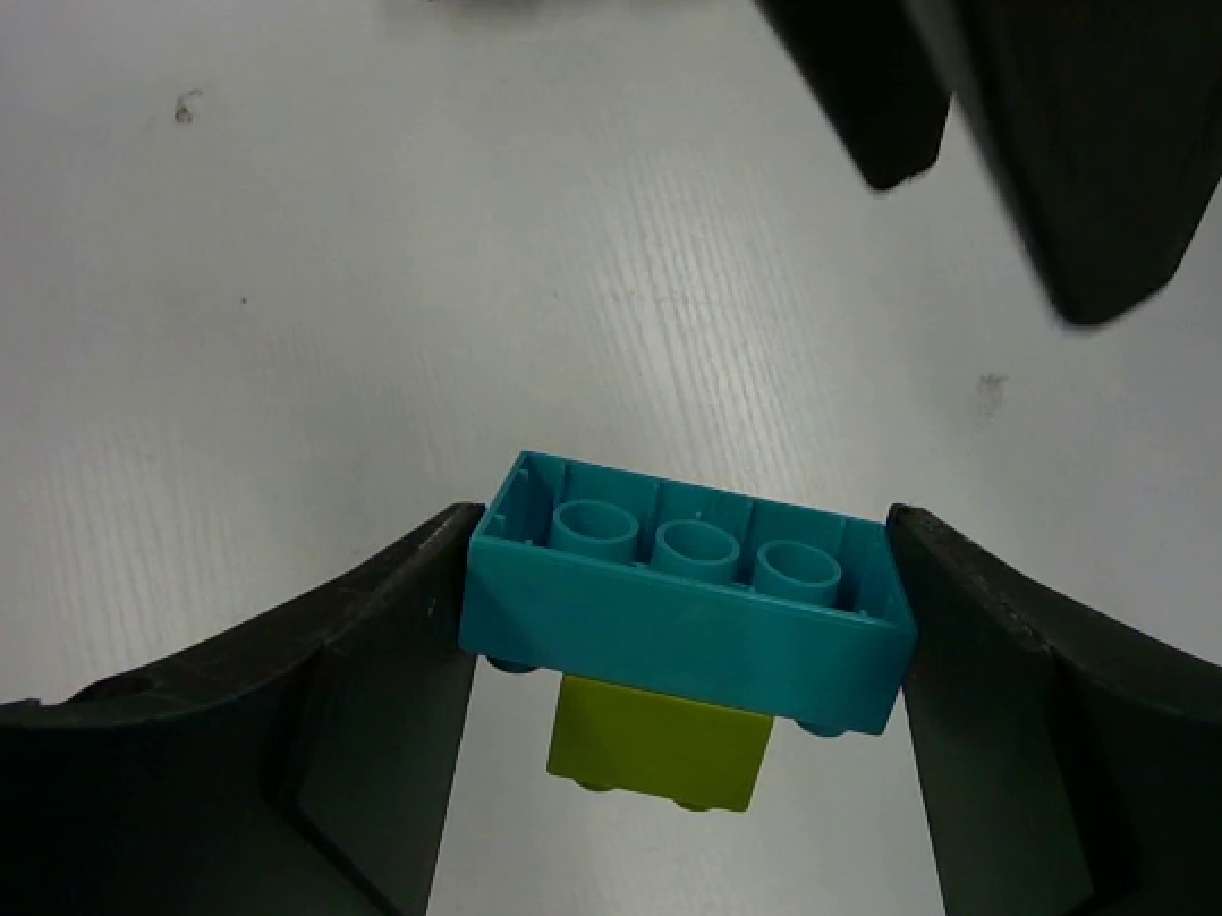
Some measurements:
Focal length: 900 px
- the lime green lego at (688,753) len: 0.031 m
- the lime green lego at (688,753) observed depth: 0.132 m
